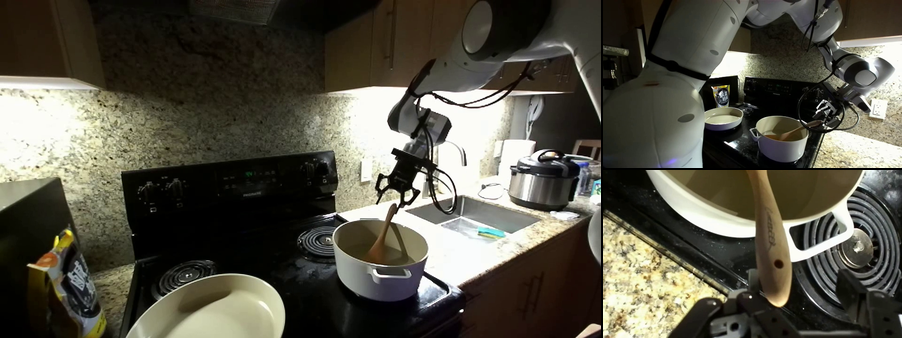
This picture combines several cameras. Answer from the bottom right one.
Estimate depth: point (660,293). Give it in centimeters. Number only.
31.0

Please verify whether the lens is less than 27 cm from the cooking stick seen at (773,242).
Yes.

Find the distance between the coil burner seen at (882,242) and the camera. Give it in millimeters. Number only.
371

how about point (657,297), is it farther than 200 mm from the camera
Yes.

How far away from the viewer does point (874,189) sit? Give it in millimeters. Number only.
402

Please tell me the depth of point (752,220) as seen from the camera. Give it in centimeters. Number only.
19.0

